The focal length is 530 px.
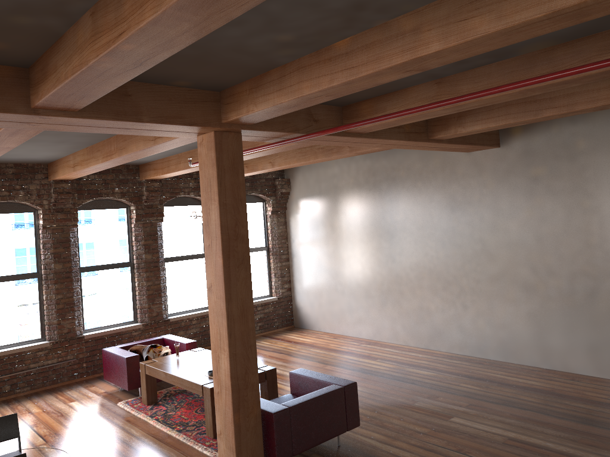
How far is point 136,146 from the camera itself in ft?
18.6

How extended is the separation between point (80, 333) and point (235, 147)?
5.34 meters

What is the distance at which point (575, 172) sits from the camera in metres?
6.79

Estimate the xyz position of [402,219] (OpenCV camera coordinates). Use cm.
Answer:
(165, 27, 888)

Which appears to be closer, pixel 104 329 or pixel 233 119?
pixel 233 119

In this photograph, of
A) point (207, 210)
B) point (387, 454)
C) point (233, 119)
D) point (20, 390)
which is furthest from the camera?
point (20, 390)

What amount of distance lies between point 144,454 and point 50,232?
13.6 ft

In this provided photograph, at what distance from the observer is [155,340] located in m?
8.05

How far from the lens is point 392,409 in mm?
6081

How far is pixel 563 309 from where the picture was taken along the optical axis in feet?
22.9

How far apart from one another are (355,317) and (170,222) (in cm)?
383

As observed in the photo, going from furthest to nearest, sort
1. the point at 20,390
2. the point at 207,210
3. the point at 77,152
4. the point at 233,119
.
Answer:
the point at 20,390, the point at 77,152, the point at 207,210, the point at 233,119

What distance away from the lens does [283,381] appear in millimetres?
7452

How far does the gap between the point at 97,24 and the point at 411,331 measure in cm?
750

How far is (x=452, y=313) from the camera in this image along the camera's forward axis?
27.0 feet

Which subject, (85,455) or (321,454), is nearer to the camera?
(321,454)

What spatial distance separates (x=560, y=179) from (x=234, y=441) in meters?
5.21

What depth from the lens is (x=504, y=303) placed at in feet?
24.9

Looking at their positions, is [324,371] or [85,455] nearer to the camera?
[85,455]

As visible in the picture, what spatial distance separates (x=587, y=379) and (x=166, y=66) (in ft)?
20.5

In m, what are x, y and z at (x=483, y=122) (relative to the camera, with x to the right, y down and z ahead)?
(1.97, -0.91, 5.83)

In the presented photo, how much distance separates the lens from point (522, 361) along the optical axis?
741cm

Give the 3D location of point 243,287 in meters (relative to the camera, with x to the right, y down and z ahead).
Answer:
(-0.53, 0.73, 4.62)
